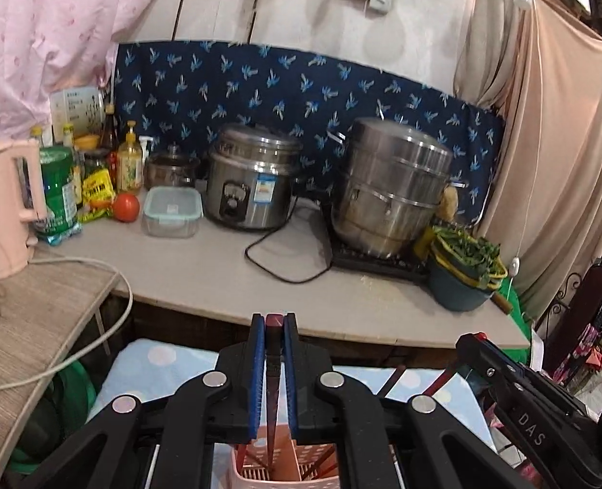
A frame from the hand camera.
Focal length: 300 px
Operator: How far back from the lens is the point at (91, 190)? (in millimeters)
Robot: 670
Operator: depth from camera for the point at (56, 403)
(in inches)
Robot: 16.0
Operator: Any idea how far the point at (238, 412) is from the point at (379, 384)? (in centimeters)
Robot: 49.3
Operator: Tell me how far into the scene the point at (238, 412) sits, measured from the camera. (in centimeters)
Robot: 6.8
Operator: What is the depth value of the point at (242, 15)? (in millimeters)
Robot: 808
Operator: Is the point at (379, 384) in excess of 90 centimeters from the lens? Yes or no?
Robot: no
